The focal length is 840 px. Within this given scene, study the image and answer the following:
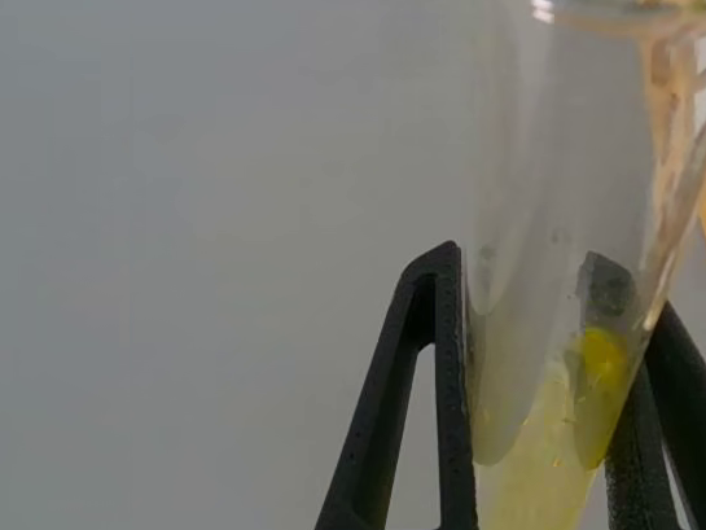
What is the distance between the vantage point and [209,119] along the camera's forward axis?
1.624ft

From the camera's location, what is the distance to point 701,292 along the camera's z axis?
0.43m

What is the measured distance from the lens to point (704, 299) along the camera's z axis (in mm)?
424

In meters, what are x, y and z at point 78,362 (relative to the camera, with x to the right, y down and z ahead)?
(-0.140, 0.051, 0.449)

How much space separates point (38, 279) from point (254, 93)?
15.7cm

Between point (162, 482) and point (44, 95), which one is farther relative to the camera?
point (44, 95)

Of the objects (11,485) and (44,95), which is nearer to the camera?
(11,485)

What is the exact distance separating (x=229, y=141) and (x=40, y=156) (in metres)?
0.10

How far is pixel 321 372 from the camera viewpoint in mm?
433

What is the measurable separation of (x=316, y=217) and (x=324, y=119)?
0.200 ft

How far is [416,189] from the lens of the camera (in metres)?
0.47

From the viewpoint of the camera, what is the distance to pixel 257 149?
0.48 metres

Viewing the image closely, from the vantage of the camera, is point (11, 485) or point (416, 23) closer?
point (11, 485)

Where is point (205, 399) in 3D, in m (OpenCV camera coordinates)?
(-0.073, 0.069, 0.435)

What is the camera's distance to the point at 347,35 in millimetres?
508

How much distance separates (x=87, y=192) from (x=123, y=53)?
90mm

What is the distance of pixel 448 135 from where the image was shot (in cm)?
47.6

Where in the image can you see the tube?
[591,104]
